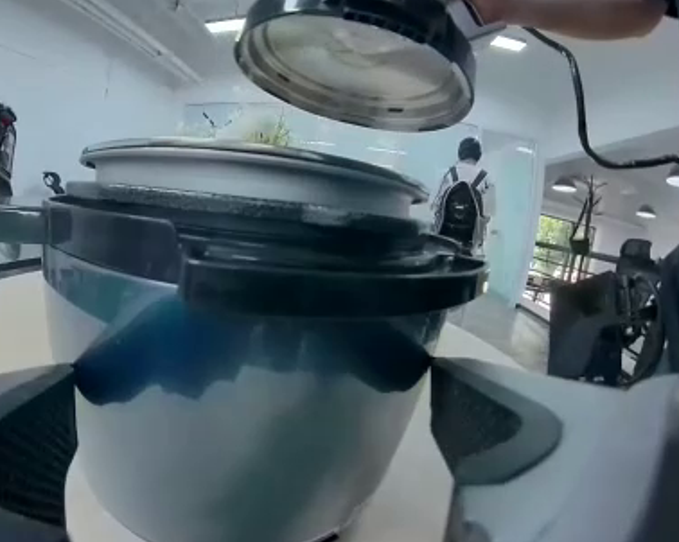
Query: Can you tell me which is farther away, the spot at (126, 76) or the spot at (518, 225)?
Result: The spot at (518, 225).
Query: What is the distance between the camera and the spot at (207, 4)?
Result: 2.28 m.
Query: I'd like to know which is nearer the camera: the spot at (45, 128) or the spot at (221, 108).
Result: The spot at (45, 128).
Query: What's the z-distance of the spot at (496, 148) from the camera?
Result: 3.60 m.
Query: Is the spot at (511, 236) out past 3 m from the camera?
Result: Yep.
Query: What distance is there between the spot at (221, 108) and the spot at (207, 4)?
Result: 1.55 m.
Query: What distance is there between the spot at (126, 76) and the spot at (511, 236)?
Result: 5.90 m.
